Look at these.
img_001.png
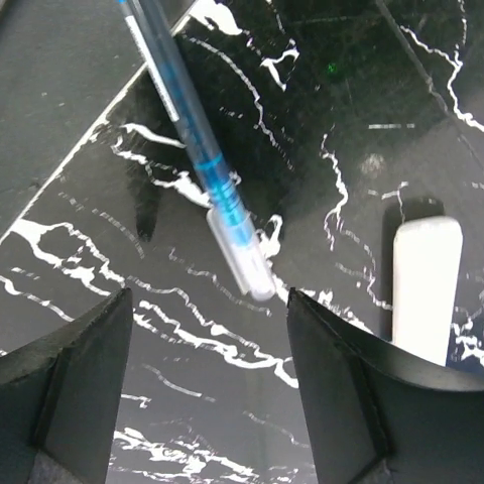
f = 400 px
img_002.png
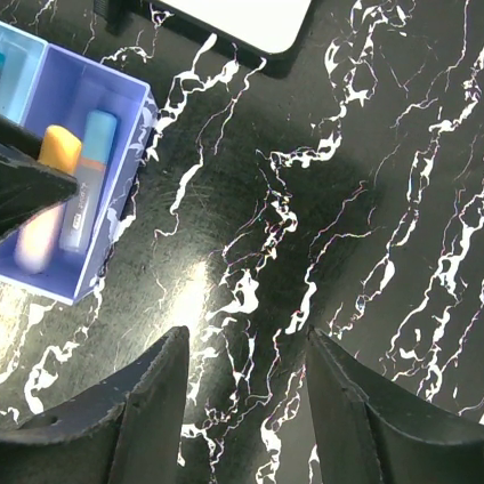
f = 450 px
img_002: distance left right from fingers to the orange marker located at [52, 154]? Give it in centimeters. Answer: Left by 12.3 cm
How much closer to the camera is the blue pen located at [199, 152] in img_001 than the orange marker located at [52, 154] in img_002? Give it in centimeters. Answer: 15.4 cm
